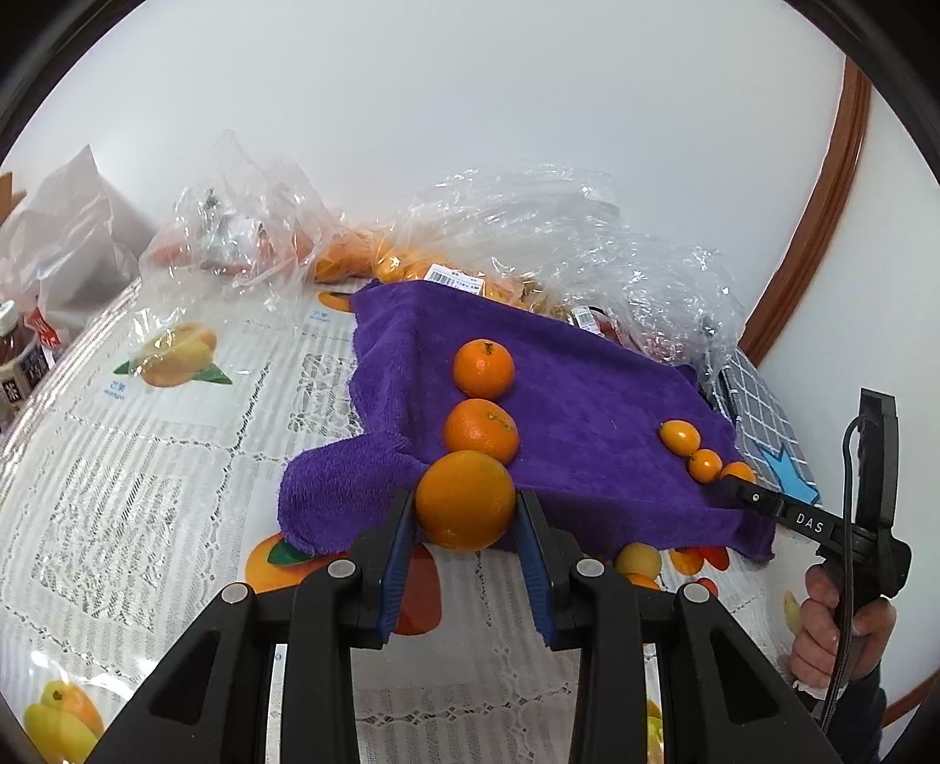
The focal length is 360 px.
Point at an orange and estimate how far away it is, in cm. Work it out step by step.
Pixel: (465, 497)
Opposite edges: (447, 548), (482, 454)
Size in pixels = √((482 - 447)² + (548 - 454)²) = 100 px
Actual size ≈ 3.2 cm
Distance = focal length × actual size / size in pixels = 360 × 3.2 / 100 = 11.5 cm
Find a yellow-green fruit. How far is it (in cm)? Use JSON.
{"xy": [638, 558], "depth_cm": 16.5}
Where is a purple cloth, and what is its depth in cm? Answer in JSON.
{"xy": [588, 404], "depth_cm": 30.0}
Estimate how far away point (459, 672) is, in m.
0.115
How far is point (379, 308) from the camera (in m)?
0.276
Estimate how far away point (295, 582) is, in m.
0.120
